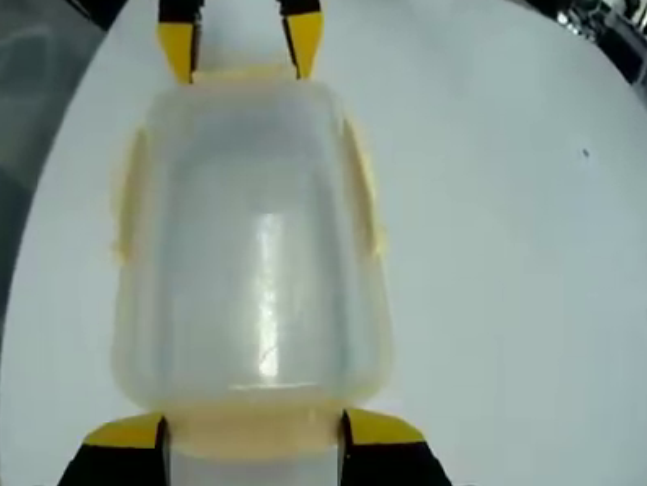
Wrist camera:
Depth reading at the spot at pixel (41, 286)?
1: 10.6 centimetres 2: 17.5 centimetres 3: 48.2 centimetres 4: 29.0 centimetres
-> 2
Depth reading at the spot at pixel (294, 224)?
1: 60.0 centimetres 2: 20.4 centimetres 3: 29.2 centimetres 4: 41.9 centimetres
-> 2
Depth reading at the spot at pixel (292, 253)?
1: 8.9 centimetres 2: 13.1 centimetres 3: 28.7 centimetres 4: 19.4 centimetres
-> 4
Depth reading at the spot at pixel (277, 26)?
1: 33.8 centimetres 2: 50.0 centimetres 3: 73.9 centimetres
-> 1
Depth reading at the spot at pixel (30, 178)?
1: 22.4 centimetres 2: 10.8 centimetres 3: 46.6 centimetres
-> 1
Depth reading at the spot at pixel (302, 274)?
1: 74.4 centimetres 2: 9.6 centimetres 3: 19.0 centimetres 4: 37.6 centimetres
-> 3
